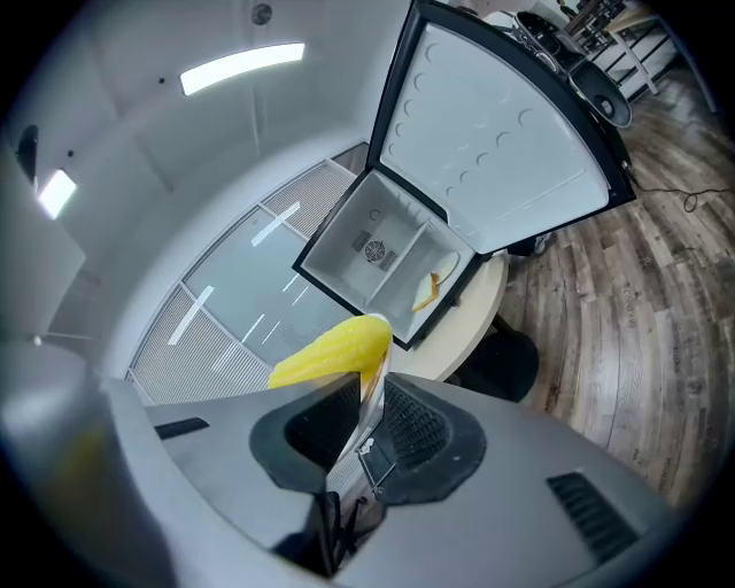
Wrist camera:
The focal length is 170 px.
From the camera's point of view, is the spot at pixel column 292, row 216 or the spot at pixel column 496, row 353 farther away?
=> For the spot at pixel column 496, row 353 versus the spot at pixel column 292, row 216, the deeper object is the spot at pixel column 292, row 216.
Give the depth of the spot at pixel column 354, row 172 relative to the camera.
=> The spot at pixel column 354, row 172 appears at a camera distance of 207 centimetres.
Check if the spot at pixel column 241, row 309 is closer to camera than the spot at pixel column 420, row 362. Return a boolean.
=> false
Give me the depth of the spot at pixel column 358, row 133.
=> In this image, the depth of the spot at pixel column 358, row 133 is roughly 210 centimetres.
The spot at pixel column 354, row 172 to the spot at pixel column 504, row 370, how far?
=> Straight-line distance, the spot at pixel column 354, row 172 to the spot at pixel column 504, row 370: 259 centimetres.
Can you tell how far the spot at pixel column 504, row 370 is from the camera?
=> The depth of the spot at pixel column 504, row 370 is 79 centimetres.
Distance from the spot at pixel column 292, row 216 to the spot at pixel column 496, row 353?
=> The 3D distance between the spot at pixel column 496, row 353 and the spot at pixel column 292, row 216 comes to 206 centimetres.
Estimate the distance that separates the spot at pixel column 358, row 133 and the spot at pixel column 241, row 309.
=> The spot at pixel column 358, row 133 and the spot at pixel column 241, row 309 are 282 centimetres apart.
